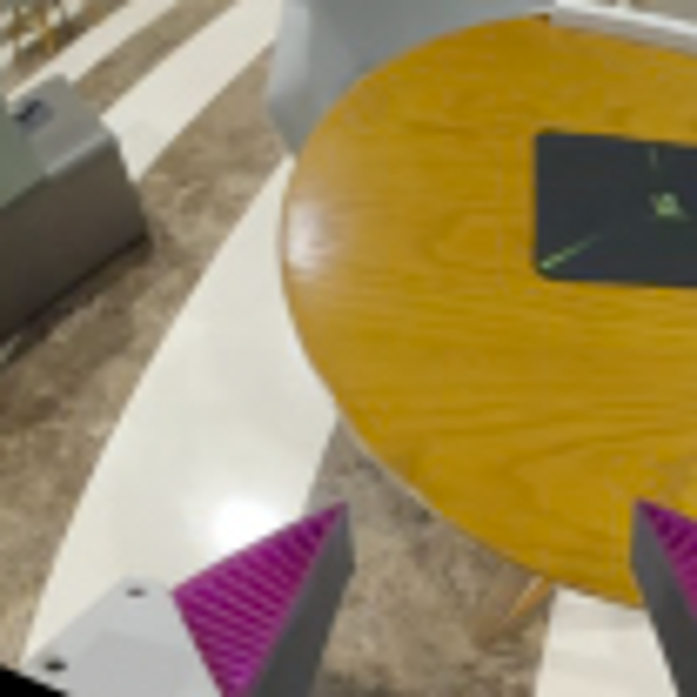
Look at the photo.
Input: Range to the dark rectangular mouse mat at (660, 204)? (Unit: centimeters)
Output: 46.0 centimeters
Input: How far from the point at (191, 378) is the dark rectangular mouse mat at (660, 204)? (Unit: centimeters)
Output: 115.5 centimeters
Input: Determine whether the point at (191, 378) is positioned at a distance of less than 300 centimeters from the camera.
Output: Yes
